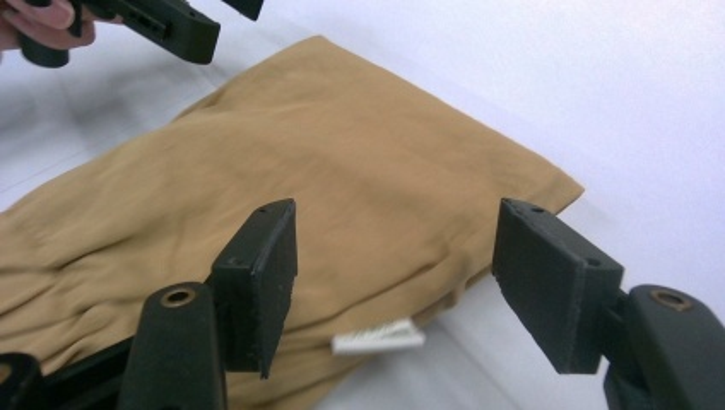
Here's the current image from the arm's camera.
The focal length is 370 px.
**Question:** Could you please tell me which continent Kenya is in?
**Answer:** Kenya is in Africa.

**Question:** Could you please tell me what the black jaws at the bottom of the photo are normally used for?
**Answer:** Gripping and picking up objects.

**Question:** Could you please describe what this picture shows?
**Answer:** A crumpled tan piece of fabric with a small white label lies on a white surface, with black gripper jaws in the foreground and part of another black device at the top left.

**Question:** How far away from the viewer does the spot at pixel column 529, row 318 sit? Tell me briefly.
**Answer:** It's about 8.3 cm away.

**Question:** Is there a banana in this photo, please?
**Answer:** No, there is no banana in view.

**Question:** Which is closer: the cloth at column 342, row 171, the little white tag at column 377, row 335? Tell me briefly.
**Answer:** The little white tag is nearer the lens.

